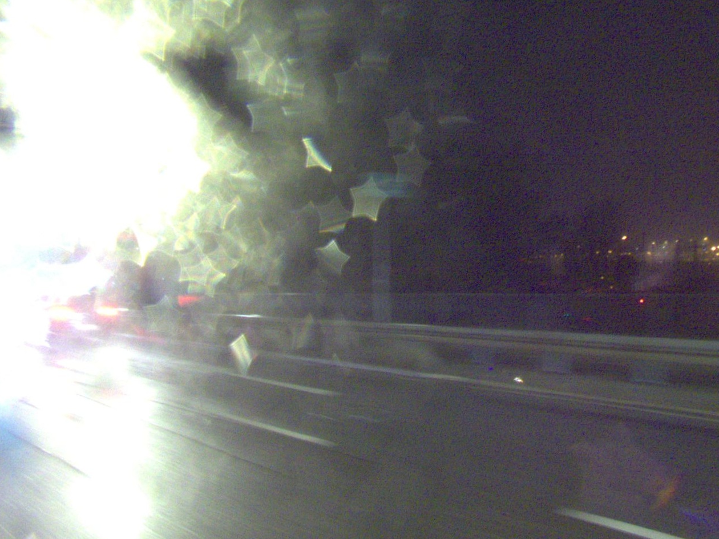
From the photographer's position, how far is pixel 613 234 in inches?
2613

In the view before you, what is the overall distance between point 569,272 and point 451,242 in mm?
55730

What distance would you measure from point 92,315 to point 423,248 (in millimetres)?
12210

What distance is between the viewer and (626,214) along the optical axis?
65.6 metres

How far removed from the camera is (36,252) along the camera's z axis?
53057 millimetres

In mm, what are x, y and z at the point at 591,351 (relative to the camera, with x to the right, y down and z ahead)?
(3217, 1102, 7872)

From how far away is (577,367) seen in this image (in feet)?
28.7

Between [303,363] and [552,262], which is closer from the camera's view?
[303,363]

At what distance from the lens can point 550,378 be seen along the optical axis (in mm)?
8317

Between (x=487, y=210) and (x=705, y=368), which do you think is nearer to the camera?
(x=705, y=368)

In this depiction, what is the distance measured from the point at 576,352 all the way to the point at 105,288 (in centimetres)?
3695

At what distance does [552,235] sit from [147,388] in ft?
123

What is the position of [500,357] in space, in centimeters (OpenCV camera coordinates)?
(253, 153, 1014)

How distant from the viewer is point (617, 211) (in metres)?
65.9

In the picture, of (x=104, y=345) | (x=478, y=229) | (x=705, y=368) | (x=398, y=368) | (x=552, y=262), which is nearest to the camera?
(x=705, y=368)

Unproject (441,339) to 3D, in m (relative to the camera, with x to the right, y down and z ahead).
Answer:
(1.42, 1.17, 9.74)

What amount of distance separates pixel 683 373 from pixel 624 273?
57035 mm

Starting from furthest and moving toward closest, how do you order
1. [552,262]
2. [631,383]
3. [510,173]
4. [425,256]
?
1. [552,262]
2. [510,173]
3. [425,256]
4. [631,383]

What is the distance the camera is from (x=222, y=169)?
29008 mm

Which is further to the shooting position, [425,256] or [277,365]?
[425,256]

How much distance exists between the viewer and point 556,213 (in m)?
53.5

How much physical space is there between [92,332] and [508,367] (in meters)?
10.5

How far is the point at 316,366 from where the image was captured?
35.6 feet
